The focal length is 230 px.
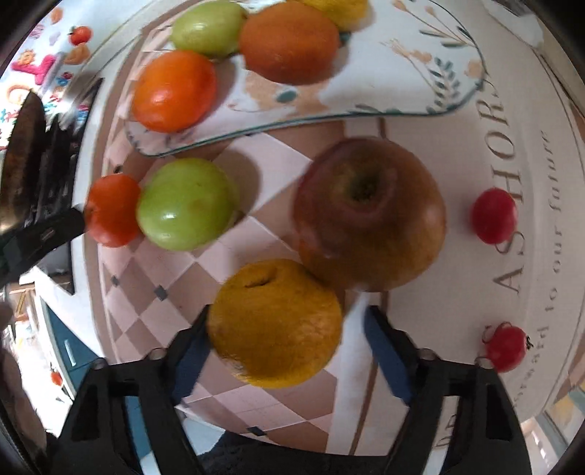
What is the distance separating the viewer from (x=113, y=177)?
0.131 metres

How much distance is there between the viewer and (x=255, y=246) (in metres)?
0.136

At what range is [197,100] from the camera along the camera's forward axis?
10.6 cm

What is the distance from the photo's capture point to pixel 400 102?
90 millimetres

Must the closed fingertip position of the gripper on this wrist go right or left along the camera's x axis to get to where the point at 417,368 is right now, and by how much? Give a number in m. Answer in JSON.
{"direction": "right", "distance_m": 0.043}

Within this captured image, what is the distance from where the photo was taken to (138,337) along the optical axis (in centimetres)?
18.0

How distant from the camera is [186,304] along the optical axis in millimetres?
155

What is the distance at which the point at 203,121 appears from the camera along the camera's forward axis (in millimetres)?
132

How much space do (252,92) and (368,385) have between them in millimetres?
206

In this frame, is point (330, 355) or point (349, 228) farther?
point (330, 355)

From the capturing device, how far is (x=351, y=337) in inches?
4.81

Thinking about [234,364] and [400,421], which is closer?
[234,364]

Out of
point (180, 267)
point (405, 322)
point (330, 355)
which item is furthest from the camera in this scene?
point (180, 267)

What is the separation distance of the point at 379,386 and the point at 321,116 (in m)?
0.160

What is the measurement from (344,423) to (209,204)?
0.170 metres

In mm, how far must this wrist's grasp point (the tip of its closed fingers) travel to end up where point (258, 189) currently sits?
75

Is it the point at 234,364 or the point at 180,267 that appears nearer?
the point at 234,364

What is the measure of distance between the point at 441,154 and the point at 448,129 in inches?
0.76

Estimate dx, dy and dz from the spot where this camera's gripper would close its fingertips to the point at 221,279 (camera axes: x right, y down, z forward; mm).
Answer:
(-48, -16, 15)

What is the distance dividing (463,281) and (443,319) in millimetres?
25

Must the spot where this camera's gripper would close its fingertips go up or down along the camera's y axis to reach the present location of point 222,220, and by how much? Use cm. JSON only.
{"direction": "up", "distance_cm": 5.0}

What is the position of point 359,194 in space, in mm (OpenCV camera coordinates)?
(21, -17, 67)

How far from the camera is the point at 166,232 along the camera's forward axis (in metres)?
0.100

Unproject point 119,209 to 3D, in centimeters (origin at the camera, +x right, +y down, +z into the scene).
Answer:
(-12.7, -2.8, 12.9)

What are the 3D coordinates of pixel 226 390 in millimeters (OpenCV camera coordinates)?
(-52, 115, 151)

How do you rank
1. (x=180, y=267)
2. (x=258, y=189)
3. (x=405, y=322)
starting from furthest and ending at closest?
1. (x=180, y=267)
2. (x=258, y=189)
3. (x=405, y=322)

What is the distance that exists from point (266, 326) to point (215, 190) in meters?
0.067
